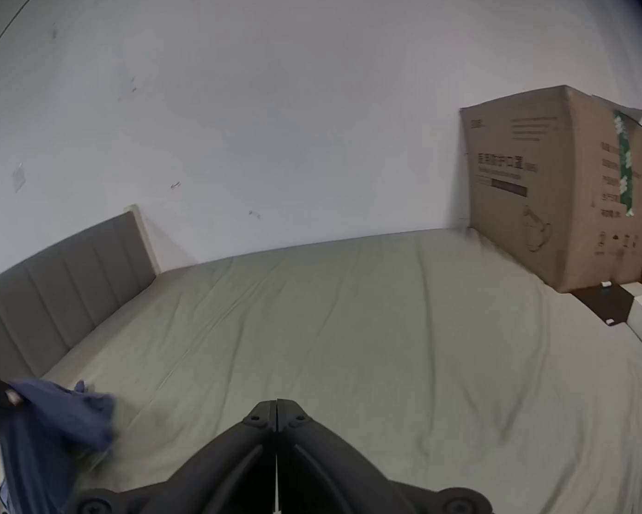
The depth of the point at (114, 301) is 82.8 cm.
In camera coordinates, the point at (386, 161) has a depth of 100.3 cm.
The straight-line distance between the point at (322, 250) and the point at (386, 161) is 44.3 cm.
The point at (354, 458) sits 6.1 cm from the camera.
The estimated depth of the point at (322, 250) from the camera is 98.8 cm.
